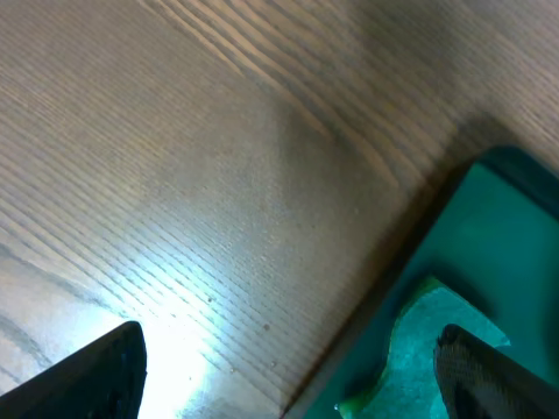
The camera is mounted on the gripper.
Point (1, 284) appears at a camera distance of twenty-six centimetres.
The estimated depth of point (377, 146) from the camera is twenty-seven centimetres.
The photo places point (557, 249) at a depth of twenty-eight centimetres.
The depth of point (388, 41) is twenty-seven centimetres.
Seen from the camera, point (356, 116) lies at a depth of twenty-seven centimetres.
